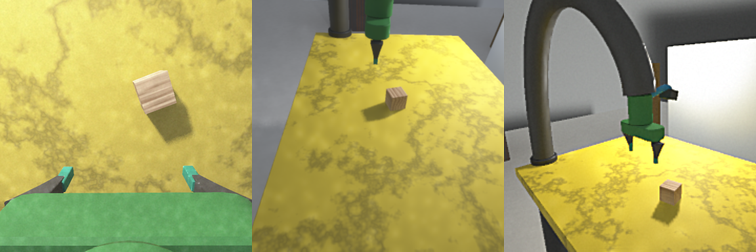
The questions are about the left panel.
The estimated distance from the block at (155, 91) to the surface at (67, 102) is 12 centimetres.
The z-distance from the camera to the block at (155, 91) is 19 centimetres.
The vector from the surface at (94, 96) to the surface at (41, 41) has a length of 9 centimetres.
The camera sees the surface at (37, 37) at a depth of 21 centimetres.
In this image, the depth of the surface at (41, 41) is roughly 21 centimetres.
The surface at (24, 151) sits 25 centimetres from the camera.
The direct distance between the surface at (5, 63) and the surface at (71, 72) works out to 8 centimetres.
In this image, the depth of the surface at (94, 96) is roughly 23 centimetres.
